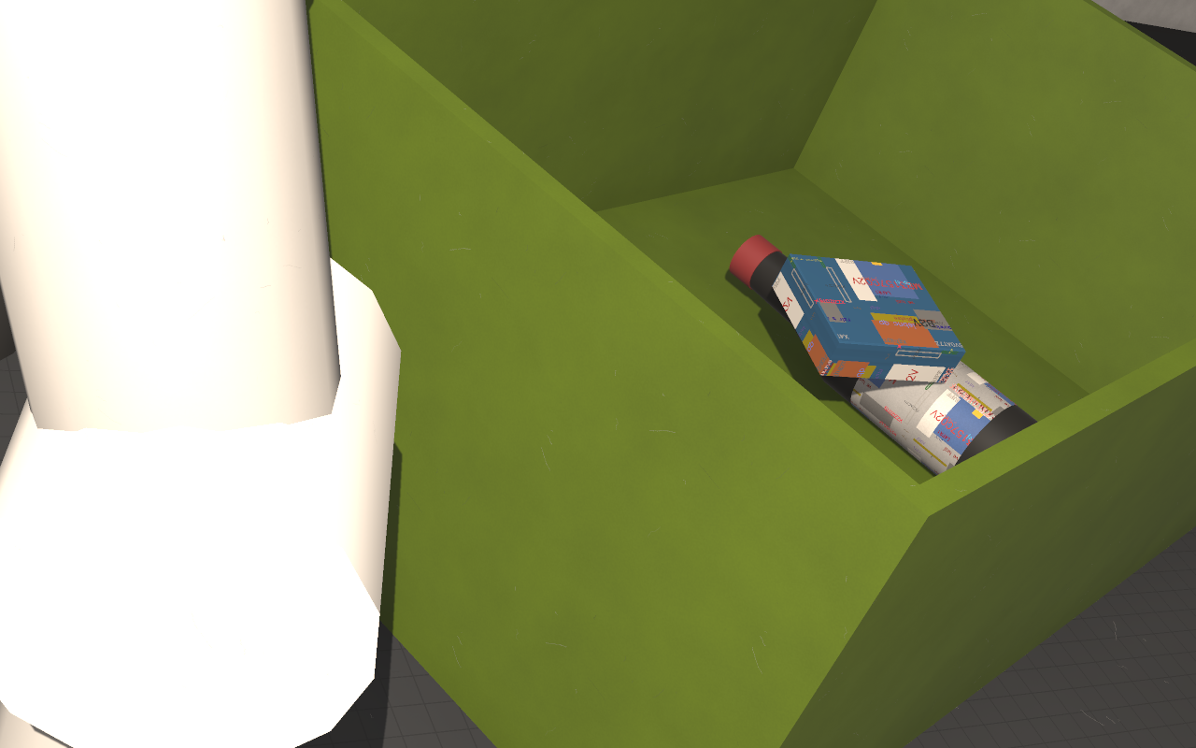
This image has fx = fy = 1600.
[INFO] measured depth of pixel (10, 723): 18.0 inches
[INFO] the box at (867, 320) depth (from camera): 34.6 inches
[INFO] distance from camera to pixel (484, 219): 23.4 inches
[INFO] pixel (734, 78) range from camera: 41.6 inches
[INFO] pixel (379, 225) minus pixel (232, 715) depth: 8.8 inches
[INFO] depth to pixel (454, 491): 25.1 inches
